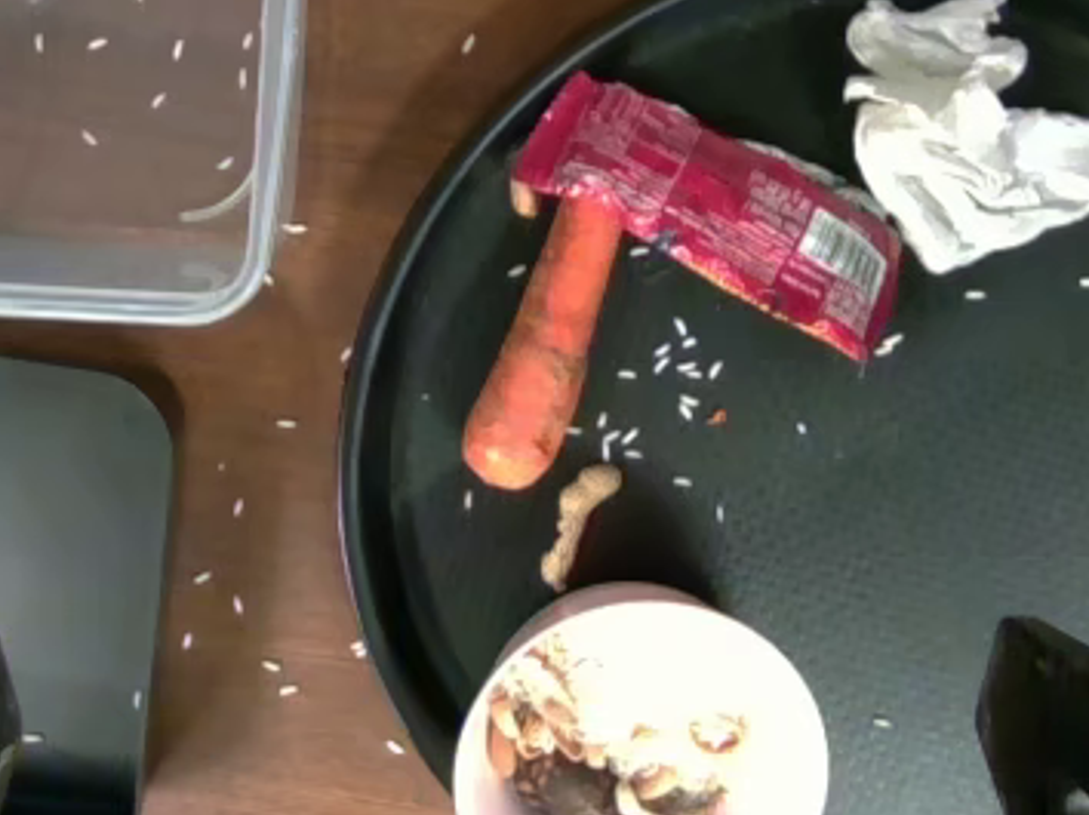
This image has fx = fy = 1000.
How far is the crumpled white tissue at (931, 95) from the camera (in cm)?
33.6
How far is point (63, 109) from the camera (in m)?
0.332
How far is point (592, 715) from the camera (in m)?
0.333
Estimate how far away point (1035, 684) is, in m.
0.087
